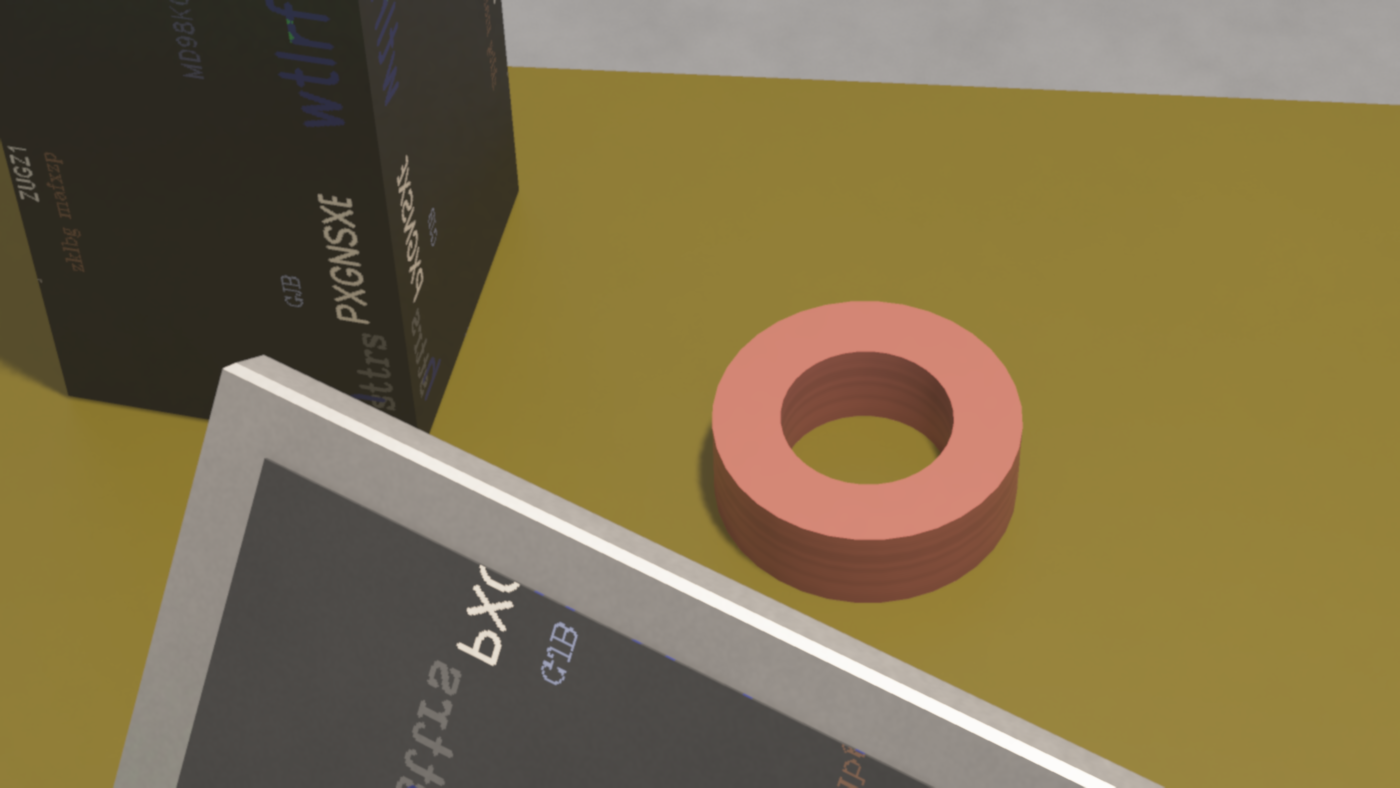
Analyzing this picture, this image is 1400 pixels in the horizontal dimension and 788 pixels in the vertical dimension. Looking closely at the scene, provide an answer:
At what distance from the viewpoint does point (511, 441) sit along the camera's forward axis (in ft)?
2.041

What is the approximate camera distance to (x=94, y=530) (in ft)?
2.002

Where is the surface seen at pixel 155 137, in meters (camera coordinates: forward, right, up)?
(0.567, -0.095, 0.045)

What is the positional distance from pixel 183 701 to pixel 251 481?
3.1 cm

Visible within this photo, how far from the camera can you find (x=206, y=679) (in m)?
0.402

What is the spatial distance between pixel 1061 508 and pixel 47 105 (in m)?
0.199

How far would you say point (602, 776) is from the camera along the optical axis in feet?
1.244

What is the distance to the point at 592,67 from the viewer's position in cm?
164.2

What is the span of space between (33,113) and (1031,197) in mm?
205

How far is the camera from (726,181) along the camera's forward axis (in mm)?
665

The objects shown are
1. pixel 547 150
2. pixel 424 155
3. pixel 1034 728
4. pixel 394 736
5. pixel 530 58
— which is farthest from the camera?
pixel 530 58

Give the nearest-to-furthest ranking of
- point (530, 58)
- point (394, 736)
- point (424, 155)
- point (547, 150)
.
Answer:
1. point (394, 736)
2. point (424, 155)
3. point (547, 150)
4. point (530, 58)

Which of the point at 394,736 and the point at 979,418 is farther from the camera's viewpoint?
the point at 979,418

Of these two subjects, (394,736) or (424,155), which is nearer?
(394,736)

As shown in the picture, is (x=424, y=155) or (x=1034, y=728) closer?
(x=1034, y=728)

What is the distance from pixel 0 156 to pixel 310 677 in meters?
0.307

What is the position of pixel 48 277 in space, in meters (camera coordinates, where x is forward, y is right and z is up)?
(0.604, -0.121, 0.022)

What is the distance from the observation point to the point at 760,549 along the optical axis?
597mm

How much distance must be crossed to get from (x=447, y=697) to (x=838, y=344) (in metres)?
0.235

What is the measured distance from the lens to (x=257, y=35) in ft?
1.775

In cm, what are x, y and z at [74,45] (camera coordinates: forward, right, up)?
(55.3, -10.6, 5.9)

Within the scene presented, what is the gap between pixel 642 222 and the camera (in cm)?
65.8
